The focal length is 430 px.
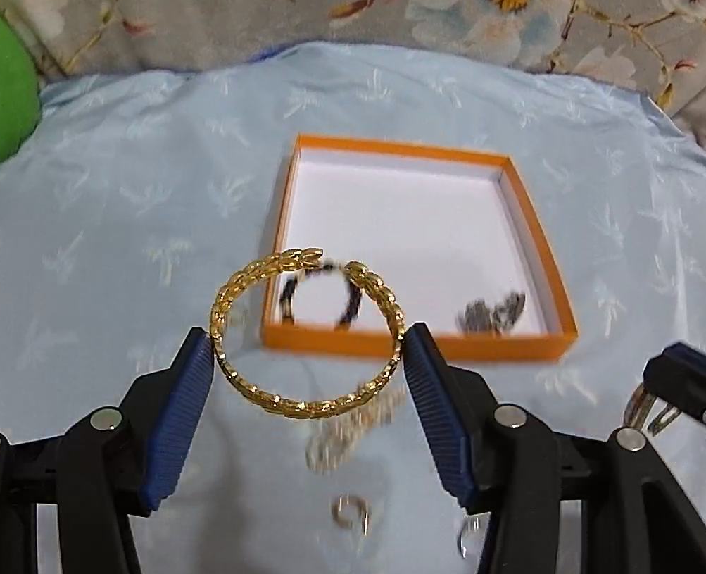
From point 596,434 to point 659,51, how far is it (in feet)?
1.873

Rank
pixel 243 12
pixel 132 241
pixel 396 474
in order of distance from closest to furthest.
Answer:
pixel 396 474 < pixel 132 241 < pixel 243 12

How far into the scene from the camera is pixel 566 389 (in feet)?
0.890

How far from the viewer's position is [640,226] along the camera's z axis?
15.13 inches

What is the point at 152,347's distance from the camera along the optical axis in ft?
0.841

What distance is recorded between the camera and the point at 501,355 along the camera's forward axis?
27.4 cm

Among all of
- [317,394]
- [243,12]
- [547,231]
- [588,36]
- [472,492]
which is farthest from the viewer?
[588,36]

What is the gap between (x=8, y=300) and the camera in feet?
0.826

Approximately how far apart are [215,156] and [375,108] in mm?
178

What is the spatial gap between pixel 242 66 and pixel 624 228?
1.551 feet

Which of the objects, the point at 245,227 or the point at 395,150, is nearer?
the point at 245,227

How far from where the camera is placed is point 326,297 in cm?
30.3

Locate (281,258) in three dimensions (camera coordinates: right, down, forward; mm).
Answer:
(-24, -9, 143)

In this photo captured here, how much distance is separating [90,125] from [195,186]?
5.81 inches

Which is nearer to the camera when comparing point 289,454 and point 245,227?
point 289,454

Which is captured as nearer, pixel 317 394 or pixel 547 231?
pixel 317 394

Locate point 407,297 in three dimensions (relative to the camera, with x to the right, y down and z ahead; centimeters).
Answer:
(3.9, 0.8, 31.2)

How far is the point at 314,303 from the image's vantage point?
299 mm

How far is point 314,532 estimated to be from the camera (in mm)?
199

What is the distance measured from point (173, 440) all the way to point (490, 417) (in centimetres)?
6.5

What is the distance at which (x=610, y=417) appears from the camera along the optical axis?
257mm

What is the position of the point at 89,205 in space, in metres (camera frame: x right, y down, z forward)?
(-0.233, -0.066, 0.328)
